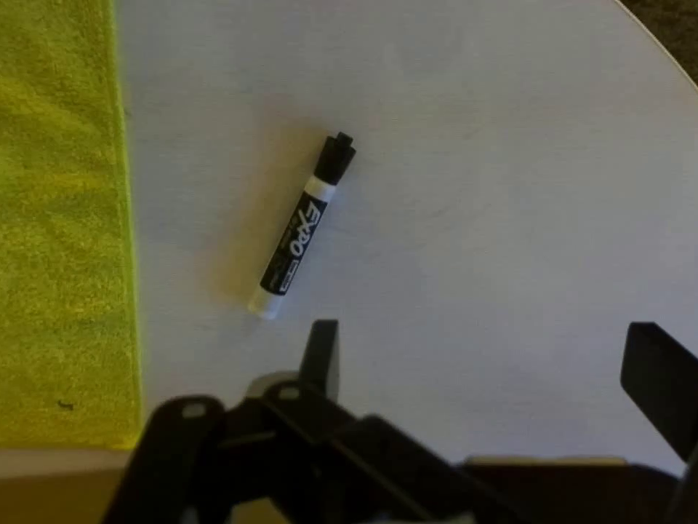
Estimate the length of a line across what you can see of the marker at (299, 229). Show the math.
Physical size ≈ 12.8 cm
Opposite edges: (258, 314), (346, 134)
Size in the image = sqrt((346 - 258)^2 + (314 - 134)^2) = 200 px
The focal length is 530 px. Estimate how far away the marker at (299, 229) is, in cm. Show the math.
Distance from the camera = focal length * physical size / size in the image = 530 * 12.8 / 200 = 33.9 cm
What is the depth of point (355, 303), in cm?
35.7
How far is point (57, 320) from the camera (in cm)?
32.7
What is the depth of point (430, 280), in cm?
35.9
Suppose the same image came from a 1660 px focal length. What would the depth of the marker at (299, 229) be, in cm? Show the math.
Distance from the camera = focal length * physical size / size in the image = 1660 * 12.8 / 200 = 106.2 cm
